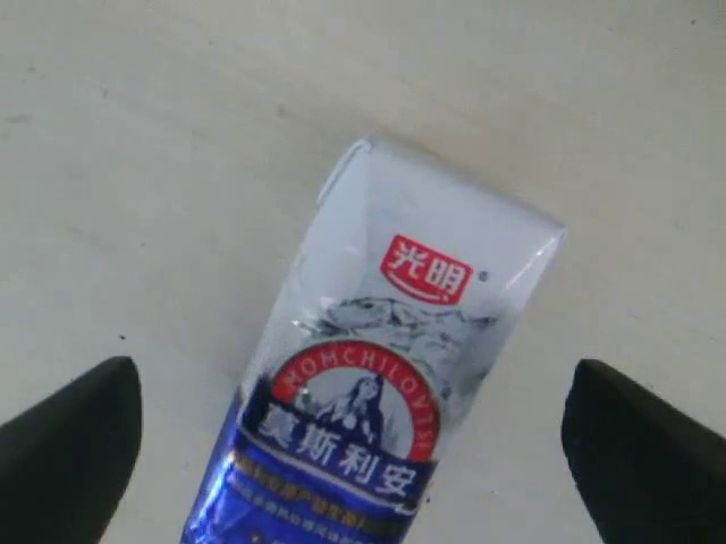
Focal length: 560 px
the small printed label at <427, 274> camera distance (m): 0.11
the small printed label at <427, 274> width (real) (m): 0.01
